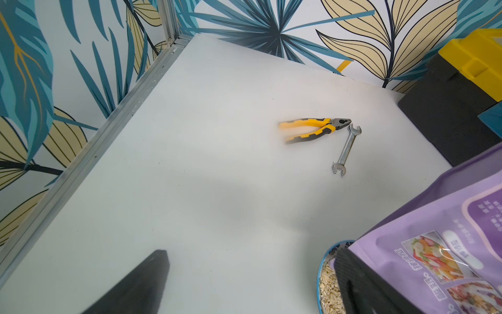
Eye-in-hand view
Input: Okay, so there's the lilac pouch at (433,249). Is the steel wrench at (338,166) farther from the camera than that, or closer?
Output: farther
Input: To get the steel wrench at (338,166) to the horizontal middle of the wrist-camera image, which way does it need to be moved sideways?
Output: left
Input: Which way along the left-right axis of the frame is the hand from the lilac pouch at (433,249)?
Output: left
Input: If someone slid the steel wrench at (338,166) over to the lilac pouch at (433,249), would it travel up or down in the frame?
Output: down
